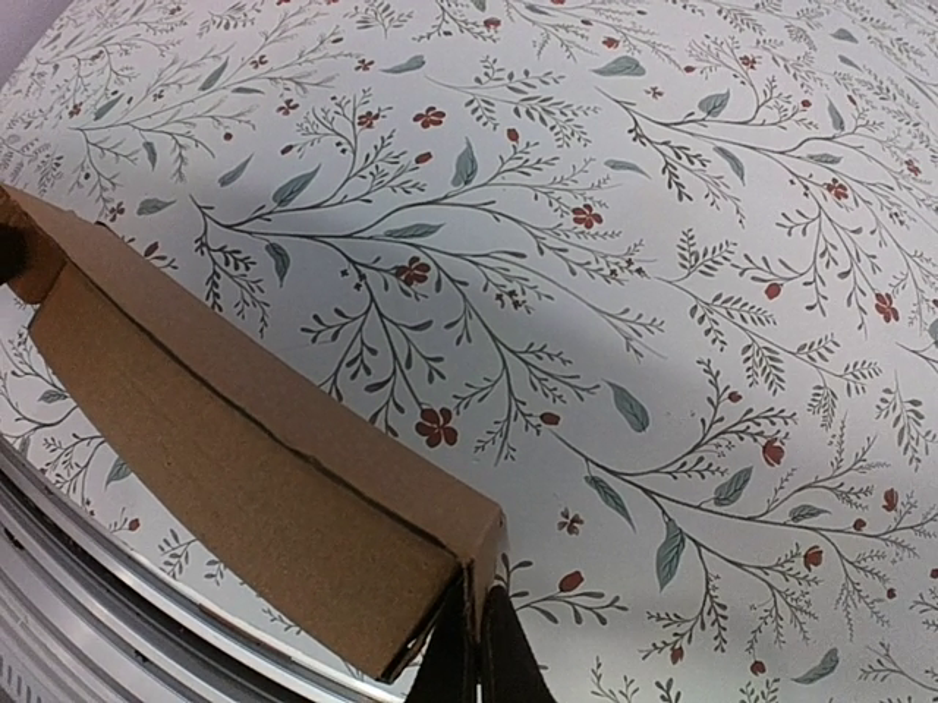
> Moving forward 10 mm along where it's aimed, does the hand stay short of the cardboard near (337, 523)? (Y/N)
Y
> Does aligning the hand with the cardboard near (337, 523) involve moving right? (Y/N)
N
